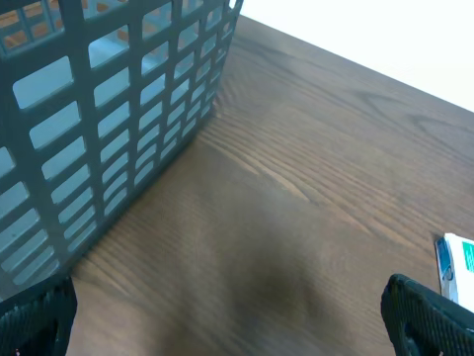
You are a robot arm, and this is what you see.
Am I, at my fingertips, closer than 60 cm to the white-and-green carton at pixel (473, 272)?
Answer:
yes
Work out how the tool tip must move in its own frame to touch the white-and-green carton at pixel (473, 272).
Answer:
right: 23.1 cm, down: 13.8 cm and forward: 15.8 cm
